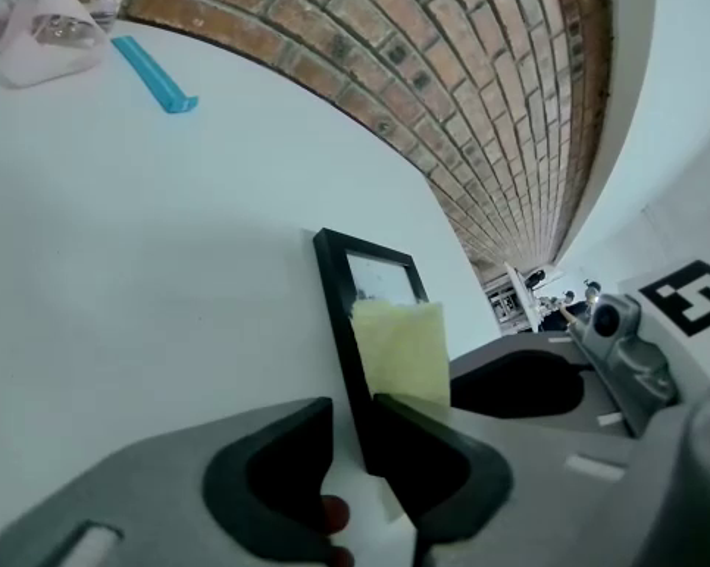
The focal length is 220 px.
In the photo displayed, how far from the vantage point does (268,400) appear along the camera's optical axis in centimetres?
8.6

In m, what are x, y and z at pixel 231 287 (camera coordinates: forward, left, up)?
(0.098, 0.059, -0.001)

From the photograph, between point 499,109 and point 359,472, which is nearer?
point 359,472

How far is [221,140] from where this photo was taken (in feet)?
0.433

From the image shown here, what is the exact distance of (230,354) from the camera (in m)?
0.084

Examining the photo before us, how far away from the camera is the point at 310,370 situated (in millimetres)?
106

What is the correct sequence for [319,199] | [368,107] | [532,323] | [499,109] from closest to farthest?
[319,199] → [368,107] → [499,109] → [532,323]

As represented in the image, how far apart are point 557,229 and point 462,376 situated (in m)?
2.562

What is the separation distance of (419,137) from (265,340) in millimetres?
570

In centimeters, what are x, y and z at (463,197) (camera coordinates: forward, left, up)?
(77.5, -41.4, 33.1)

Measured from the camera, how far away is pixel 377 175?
0.307 meters

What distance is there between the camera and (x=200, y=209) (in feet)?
0.335

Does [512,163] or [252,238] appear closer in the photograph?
[252,238]

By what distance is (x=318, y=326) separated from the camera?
12.2 cm

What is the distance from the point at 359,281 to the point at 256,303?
0.239 feet

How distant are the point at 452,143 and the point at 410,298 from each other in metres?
0.546

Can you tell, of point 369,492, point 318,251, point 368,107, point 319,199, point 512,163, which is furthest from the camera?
point 512,163

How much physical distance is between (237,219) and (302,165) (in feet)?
0.336

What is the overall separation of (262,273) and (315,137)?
0.205 metres

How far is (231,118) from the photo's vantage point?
15.0 cm

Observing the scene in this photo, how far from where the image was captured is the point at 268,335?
0.328 ft

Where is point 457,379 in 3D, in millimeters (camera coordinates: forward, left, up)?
(109, -56, -52)

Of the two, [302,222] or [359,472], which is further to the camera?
[302,222]
